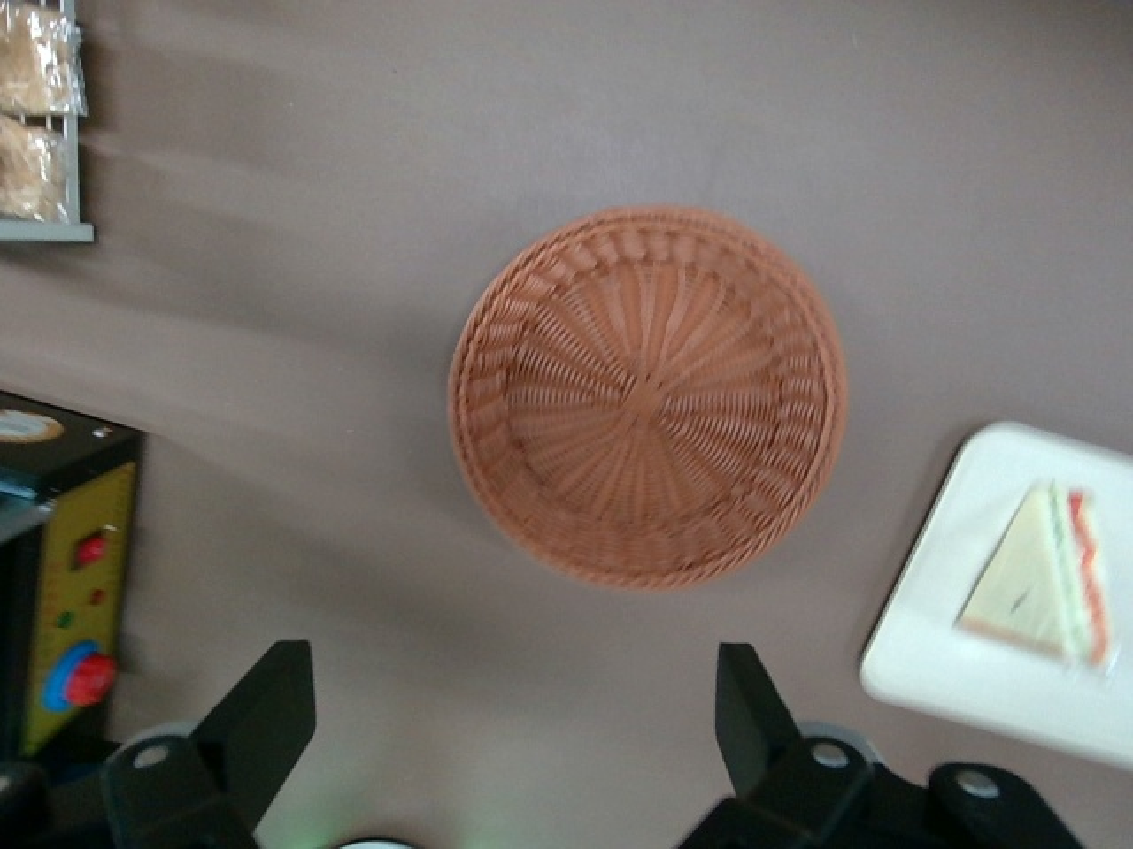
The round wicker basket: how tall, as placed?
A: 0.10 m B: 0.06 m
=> B
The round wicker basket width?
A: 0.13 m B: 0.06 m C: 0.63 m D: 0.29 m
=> D
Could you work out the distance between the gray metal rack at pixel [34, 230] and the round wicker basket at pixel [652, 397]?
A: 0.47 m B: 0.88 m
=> A
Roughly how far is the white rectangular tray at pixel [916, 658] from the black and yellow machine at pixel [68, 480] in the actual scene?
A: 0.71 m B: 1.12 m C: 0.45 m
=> A
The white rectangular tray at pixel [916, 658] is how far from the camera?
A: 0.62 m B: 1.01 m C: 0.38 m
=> A
